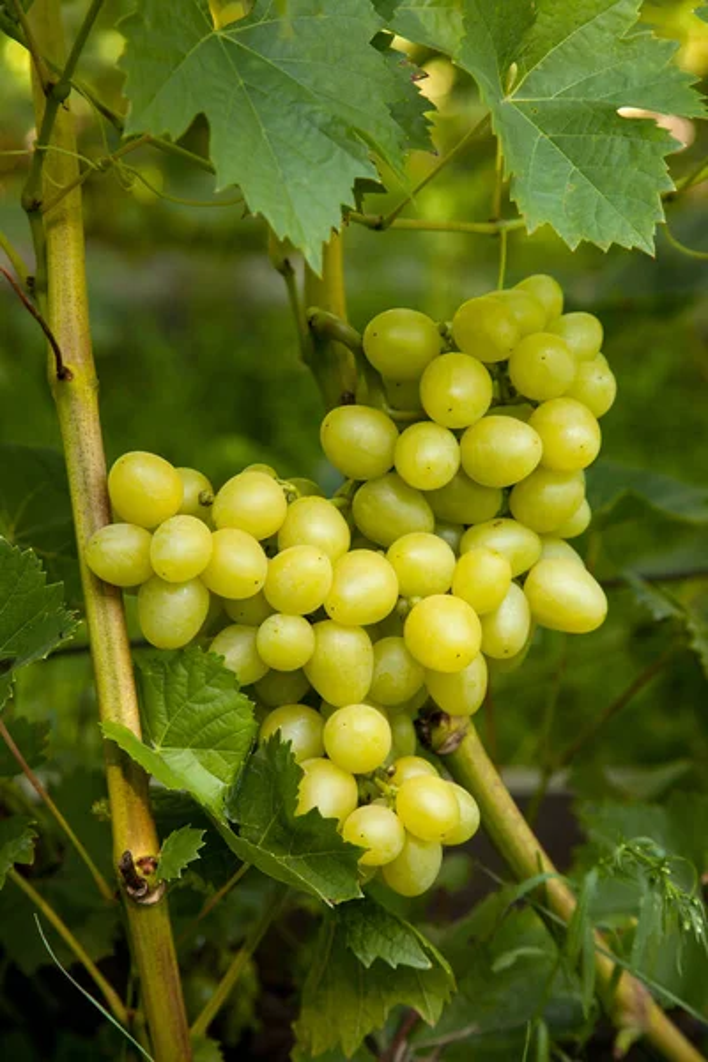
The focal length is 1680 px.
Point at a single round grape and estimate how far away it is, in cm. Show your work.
Position in the image: (340, 662)
Edge pixels: (337, 623), (344, 705)
Span in the image = √((344 − 337)² + (705 − 623)²) = 82 px
True span ≈ 2.3 cm
Depth = focal length × true span / span in the image = 1680 × 2.3 / 82 = 47.1 cm
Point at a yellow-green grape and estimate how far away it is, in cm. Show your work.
Position in the image: (390, 510)
Edge pixels: (353, 505), (434, 517)
Span in the image = √((434 − 353)² + (517 − 505)²) = 82 px
True span ≈ 2.4 cm
Depth = focal length × true span / span in the image = 1680 × 2.4 / 82 = 49.2 cm
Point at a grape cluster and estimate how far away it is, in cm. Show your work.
Position in the image: (390, 556)
Edge pixels: (262, 737), (560, 291)
Span in the image = √((560 − 262)² + (737 − 291)²) = 536 px
True span ≈ 15.3 cm
Depth = focal length × true span / span in the image = 1680 × 15.3 / 536 = 48.0 cm
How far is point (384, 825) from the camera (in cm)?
46.1
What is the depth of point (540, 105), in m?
0.473
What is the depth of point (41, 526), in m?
0.603
